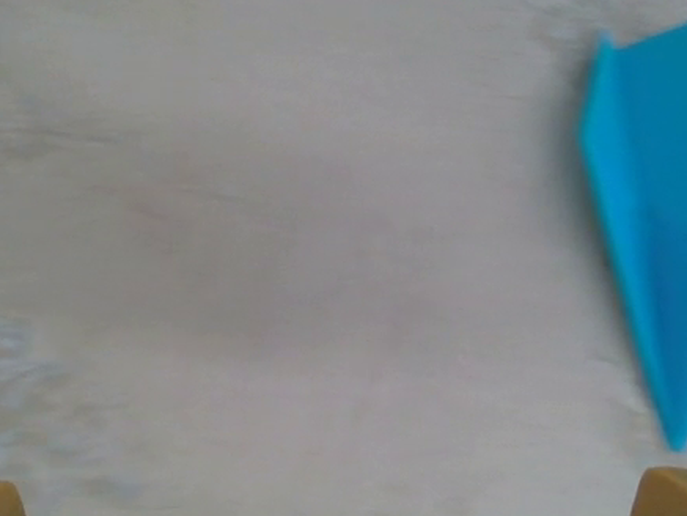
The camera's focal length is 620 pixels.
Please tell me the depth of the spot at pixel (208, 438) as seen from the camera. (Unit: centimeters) 24.3 cm
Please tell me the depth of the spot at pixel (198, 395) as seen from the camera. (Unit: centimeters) 24.9 cm
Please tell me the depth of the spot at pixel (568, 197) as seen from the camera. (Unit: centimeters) 30.3 cm
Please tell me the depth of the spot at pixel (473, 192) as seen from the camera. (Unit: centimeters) 29.9 cm
